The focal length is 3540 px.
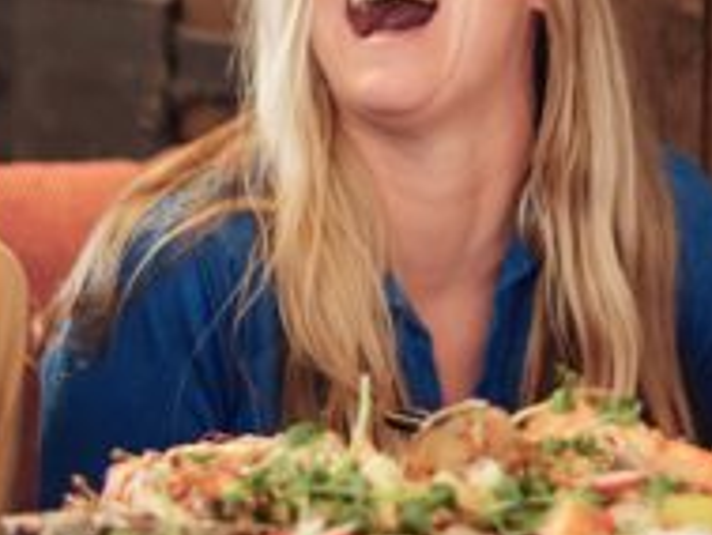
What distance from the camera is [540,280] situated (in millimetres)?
2997

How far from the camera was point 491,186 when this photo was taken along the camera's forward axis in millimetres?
3033

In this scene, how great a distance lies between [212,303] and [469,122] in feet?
0.91

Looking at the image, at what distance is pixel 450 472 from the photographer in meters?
2.12

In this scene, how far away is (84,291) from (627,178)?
0.48 m

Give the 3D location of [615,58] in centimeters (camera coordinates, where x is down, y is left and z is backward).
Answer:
(-18, -22, -309)

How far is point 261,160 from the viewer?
9.89 feet

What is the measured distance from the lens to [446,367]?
2988mm

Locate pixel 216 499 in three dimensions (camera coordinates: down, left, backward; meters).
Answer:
(0.14, 0.08, -2.08)

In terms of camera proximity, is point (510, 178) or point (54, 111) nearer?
point (510, 178)

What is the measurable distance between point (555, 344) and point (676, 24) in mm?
1190

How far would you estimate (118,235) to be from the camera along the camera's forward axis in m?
2.98

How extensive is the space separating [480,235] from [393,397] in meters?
0.21

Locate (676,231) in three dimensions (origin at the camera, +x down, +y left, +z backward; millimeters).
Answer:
(-31, -276, -3086)

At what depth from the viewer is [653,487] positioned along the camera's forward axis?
2089mm

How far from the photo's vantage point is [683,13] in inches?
161

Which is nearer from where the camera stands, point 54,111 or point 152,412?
point 152,412

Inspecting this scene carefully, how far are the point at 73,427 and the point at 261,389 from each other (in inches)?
6.2

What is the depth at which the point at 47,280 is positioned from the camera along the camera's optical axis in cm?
370

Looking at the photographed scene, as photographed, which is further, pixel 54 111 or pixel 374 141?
pixel 54 111

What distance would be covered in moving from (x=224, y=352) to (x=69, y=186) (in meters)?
0.91
